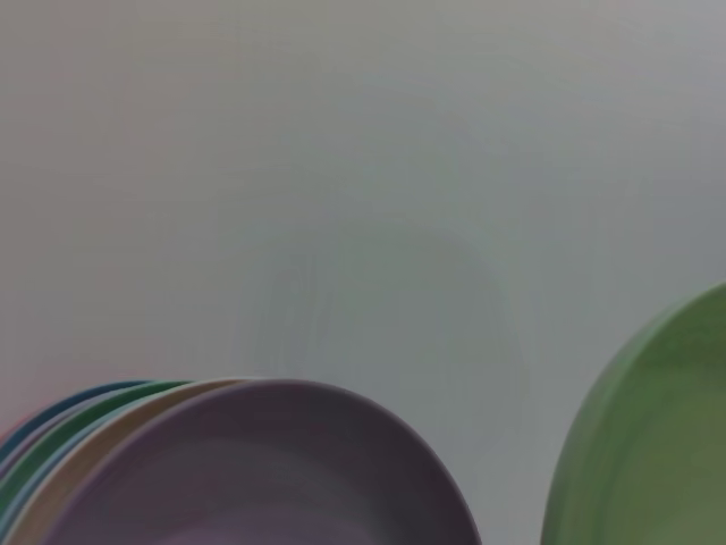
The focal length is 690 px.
Tell me how far into the scene the surface at (153, 50) sits, measured from the camera.

46.5 centimetres.

I'd like the distance from the camera to the surface at (521, 384).

52.7 centimetres.

How far is the surface at (293, 137) from the surface at (276, 437)?

27.1 centimetres.

Find the depth of the surface at (276, 437).

28.3 centimetres.

From this vantage point, how far off is the surface at (293, 137)?

49.8 centimetres.

how far away is the surface at (511, 476) from the surface at (153, 50)

39.2 centimetres.

